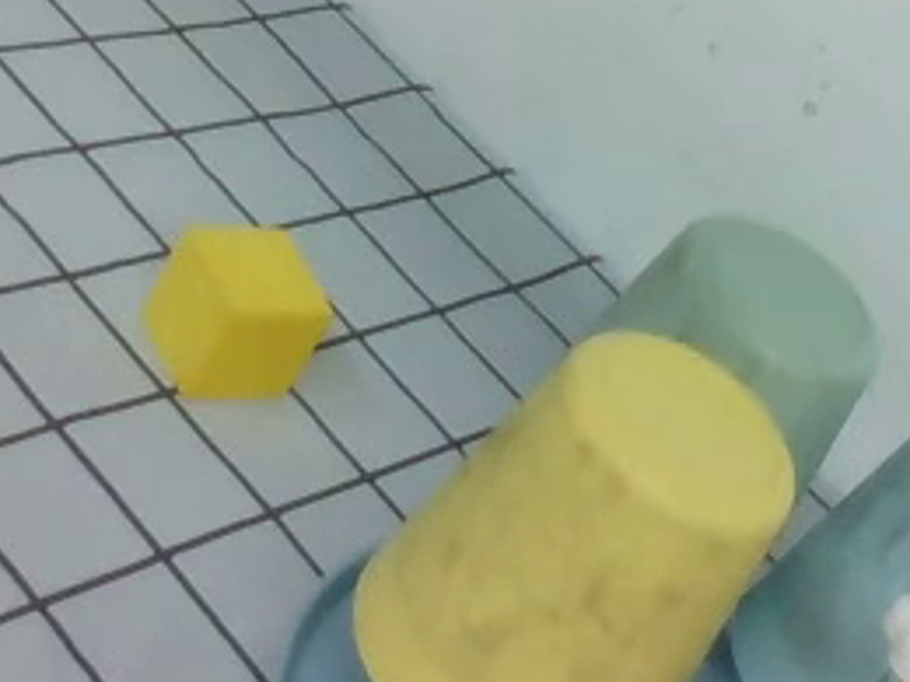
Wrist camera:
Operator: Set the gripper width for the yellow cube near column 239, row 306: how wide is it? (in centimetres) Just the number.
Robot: 4.9
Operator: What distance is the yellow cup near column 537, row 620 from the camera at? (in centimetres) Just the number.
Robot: 38.9
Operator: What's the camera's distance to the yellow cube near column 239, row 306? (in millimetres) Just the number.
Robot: 518
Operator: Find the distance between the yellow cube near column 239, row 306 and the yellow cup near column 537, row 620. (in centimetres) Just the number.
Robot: 15.7
